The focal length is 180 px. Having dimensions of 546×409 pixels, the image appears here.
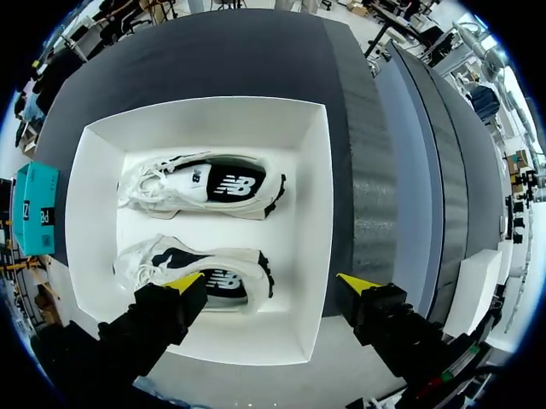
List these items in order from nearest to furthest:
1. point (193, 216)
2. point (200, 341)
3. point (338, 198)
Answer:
point (200, 341) < point (193, 216) < point (338, 198)

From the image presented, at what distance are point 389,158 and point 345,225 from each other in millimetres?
201

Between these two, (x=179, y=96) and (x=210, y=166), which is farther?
(x=179, y=96)

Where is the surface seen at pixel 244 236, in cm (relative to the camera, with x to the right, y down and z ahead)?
(-4.5, 4.6, 29.8)

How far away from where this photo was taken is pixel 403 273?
0.501 m

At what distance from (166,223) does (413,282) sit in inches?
29.12

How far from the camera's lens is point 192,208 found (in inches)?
8.82

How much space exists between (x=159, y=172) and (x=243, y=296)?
218 millimetres

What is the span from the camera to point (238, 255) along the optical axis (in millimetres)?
276

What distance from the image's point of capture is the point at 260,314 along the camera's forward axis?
268 millimetres

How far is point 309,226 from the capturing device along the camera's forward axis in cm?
23.0

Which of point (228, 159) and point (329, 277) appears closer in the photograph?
point (228, 159)

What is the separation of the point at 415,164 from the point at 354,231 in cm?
44.3

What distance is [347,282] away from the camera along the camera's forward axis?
8.9 cm

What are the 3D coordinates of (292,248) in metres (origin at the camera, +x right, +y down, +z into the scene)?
(0.035, 0.067, 0.302)

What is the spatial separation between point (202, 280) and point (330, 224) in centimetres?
12.4

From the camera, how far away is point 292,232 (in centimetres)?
30.4

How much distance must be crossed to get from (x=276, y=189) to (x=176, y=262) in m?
0.169

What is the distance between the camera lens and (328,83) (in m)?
0.340

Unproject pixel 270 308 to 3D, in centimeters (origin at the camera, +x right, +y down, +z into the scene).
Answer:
(-0.1, 17.9, 29.1)

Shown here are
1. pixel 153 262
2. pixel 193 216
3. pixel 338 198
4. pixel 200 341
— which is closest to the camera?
pixel 200 341

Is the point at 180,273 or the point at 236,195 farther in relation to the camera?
the point at 236,195

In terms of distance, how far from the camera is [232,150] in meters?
0.306
